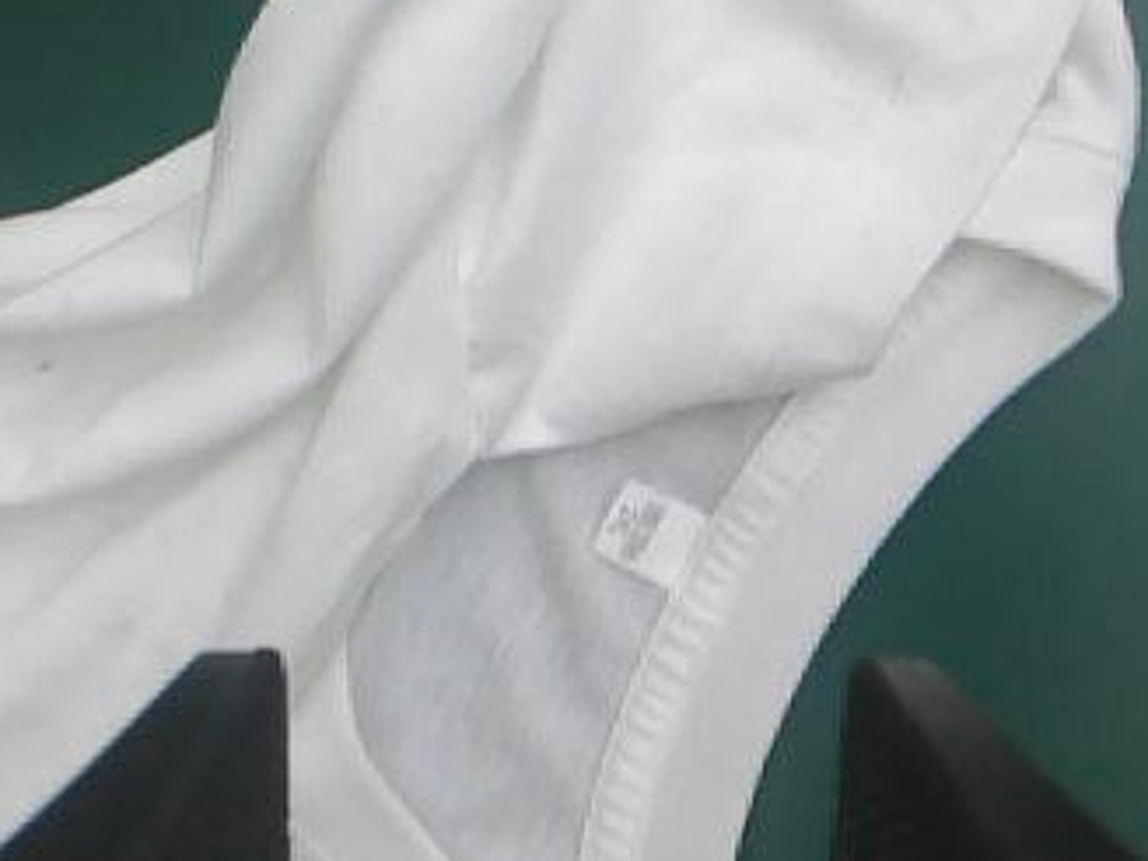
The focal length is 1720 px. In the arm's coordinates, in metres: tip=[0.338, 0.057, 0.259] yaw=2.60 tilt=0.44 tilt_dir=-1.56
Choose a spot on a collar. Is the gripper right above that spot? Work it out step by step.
Collar: at (722, 617)
Going straight down, the gripper lands at: (786, 529)
Offset right in the picture ~ -0.010 m
Offset up in the picture ~ -0.016 m
Picture right, in the arm's axes = (cos(yaw), sin(yaw)) = (cos(2.60), sin(2.60)) = (-0.857, 0.516)
Picture up, in the arm's axes = (-sin(yaw), cos(yaw)) = (-0.516, -0.857)
Move = offset right * picture right + offset up * picture up = -0.010 * (-0.857, 0.516) + (-0.016) * (-0.516, -0.857) = (0.017, 0.009) m
Goal = tip + move = (0.338, 0.057) + (0.017, 0.009) = (0.355, 0.066) m
Length of the move = sqrt(0.017**2 + 0.009**2) = 0.019 m
Lined up (within 0.02 m)? 0.019 < 0.02, so yes
